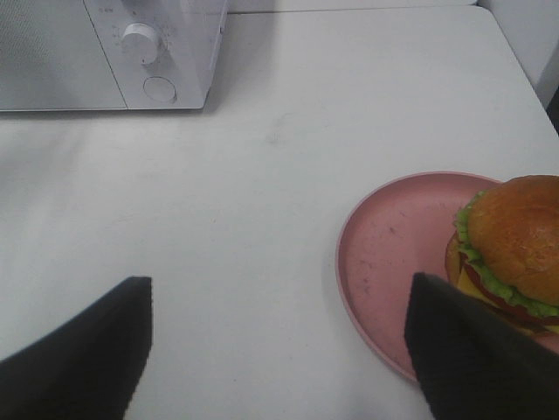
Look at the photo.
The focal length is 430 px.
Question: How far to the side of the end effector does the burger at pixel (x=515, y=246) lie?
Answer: 14.6 centimeters to the right.

